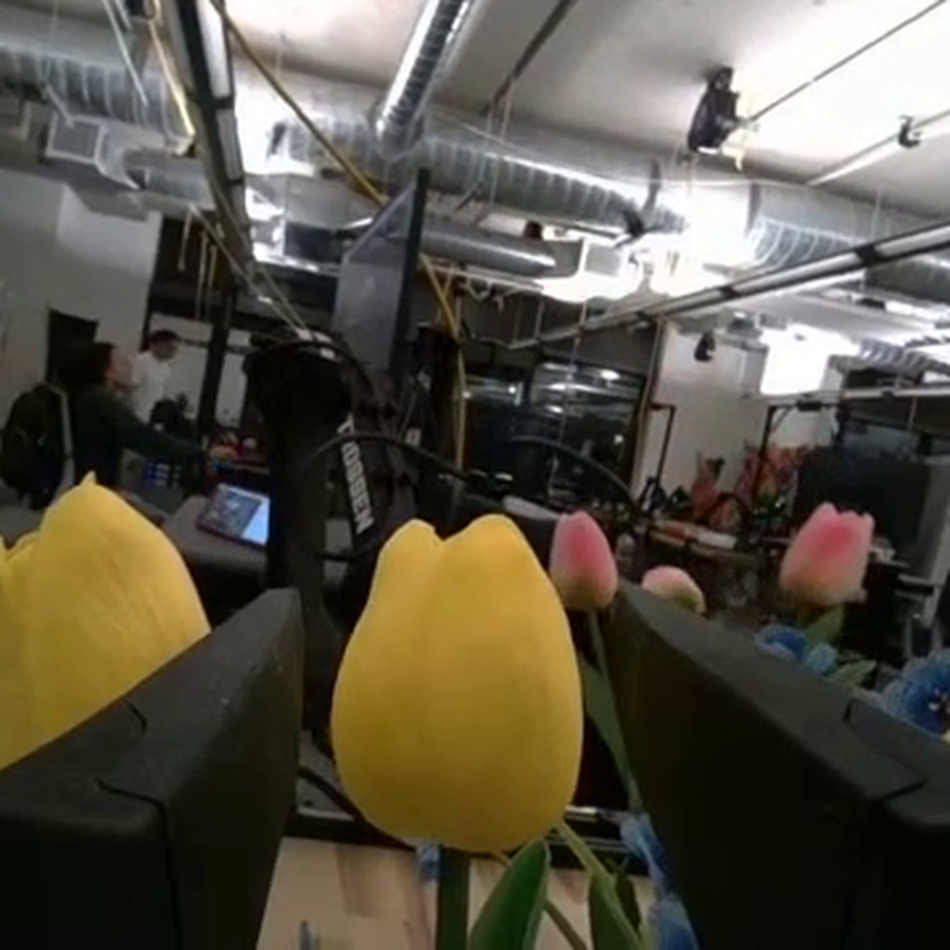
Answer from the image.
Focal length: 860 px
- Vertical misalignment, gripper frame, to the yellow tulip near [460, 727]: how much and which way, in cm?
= 1.5 down
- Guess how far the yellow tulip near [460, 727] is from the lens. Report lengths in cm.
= 11.3
